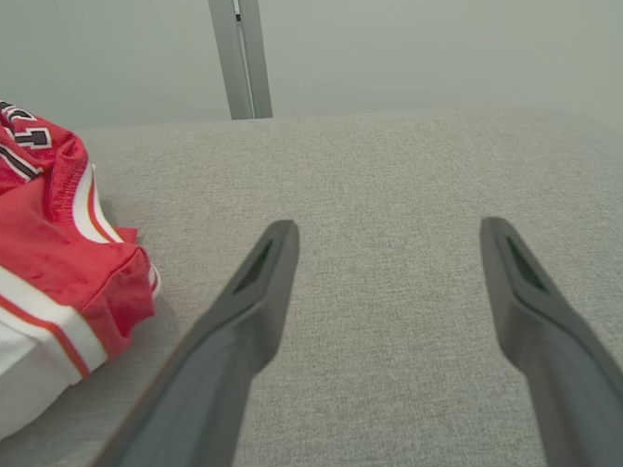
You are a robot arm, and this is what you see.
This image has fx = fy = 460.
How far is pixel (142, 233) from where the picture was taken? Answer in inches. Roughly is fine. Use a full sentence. Pixel (142, 233) has a depth from the camera of 13 inches.
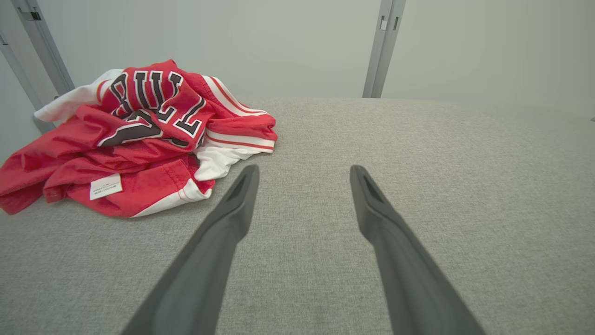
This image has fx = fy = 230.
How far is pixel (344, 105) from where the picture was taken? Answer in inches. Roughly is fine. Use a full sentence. Pixel (344, 105) has a depth from the camera of 15 inches.
